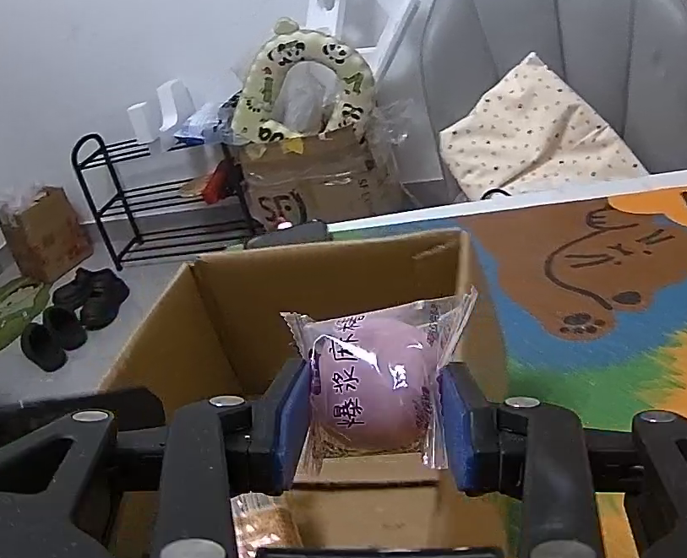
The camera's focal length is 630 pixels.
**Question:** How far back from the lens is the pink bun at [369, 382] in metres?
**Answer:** 0.14

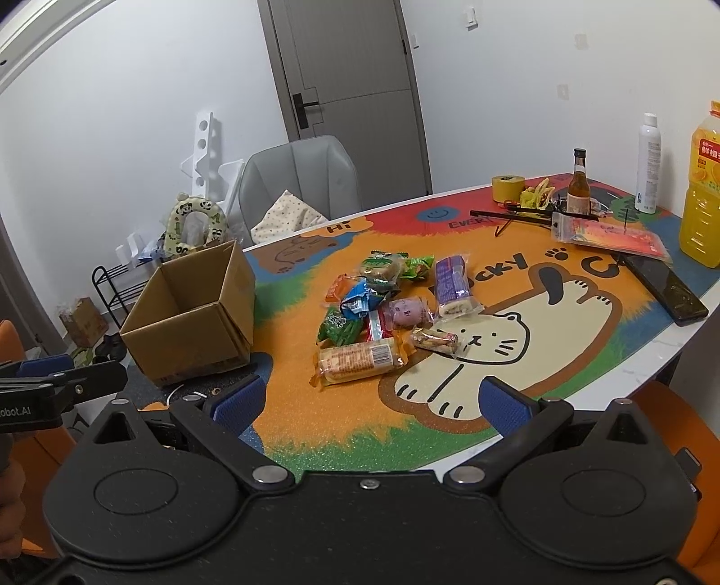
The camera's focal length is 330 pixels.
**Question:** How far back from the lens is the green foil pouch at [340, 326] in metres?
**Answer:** 0.40

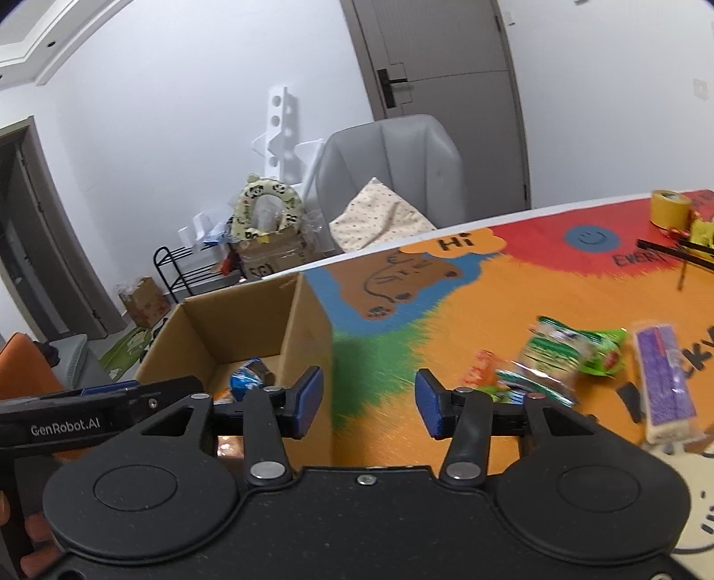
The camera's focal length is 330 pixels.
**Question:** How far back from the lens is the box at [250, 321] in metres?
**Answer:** 0.36

